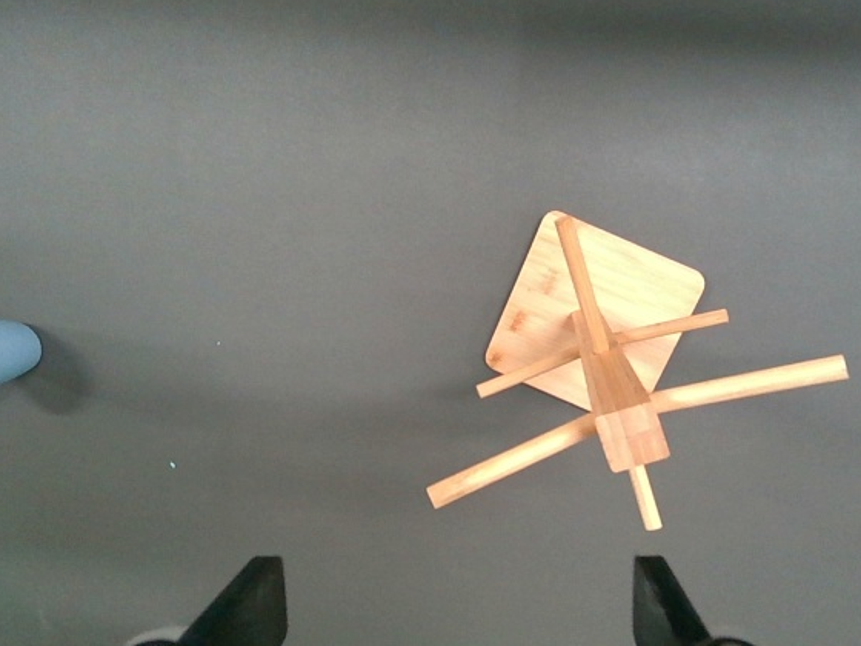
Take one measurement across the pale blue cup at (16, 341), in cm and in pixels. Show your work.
True size: about 5.8 cm
Edge pixels: (16, 322), (16, 377)
Size in pixels = 377 - 322 = 55 px
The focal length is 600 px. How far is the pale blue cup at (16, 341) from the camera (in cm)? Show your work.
Depth = focal length * true size / size in pixels = 600 * 5.8 / 55 = 63.3 cm
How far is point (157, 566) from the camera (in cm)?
67.6
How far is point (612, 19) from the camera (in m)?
0.518
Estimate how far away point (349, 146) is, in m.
0.563
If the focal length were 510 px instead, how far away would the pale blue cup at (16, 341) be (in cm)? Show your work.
Depth = focal length * true size / size in pixels = 510 * 5.8 / 55 = 53.8 cm
